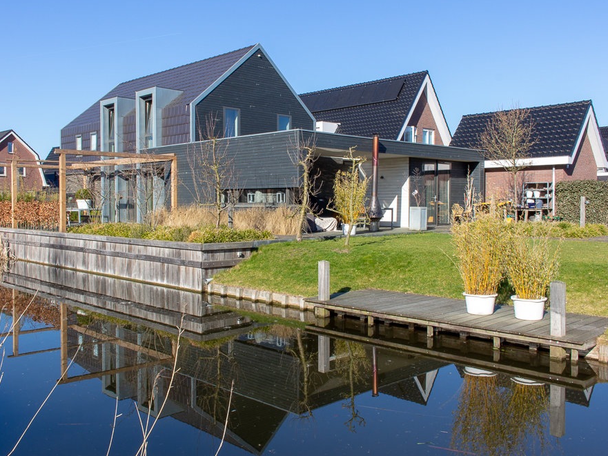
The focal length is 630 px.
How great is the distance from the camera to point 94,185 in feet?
90.1

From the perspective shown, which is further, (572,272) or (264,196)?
(264,196)

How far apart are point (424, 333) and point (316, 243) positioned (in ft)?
18.6

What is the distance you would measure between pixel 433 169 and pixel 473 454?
19638mm

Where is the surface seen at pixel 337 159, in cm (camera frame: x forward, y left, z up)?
(2300, -121, 250)

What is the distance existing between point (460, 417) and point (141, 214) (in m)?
18.6

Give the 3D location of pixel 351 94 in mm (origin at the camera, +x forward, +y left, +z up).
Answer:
(30427, -2304, 6449)

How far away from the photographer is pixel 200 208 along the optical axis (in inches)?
720

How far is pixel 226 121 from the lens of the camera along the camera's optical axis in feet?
83.2

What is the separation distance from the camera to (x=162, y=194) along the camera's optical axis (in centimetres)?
2278

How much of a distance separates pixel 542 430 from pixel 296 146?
41.3ft

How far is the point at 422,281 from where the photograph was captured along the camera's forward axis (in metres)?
10.9

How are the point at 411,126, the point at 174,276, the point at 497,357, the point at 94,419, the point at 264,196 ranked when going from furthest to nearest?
the point at 411,126 > the point at 264,196 > the point at 174,276 > the point at 497,357 > the point at 94,419

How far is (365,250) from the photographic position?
13.3m

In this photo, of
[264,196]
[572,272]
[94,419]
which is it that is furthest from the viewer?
[264,196]

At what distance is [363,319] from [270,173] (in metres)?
8.92

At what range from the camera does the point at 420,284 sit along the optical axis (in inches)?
425

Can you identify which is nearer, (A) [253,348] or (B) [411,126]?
(A) [253,348]

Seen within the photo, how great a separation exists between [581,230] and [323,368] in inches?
474

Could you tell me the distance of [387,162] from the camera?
24.1 meters

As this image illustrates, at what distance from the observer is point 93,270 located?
52.2ft

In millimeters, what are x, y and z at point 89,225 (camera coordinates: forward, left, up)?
(17703, 6074, 79)

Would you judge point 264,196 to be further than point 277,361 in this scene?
Yes
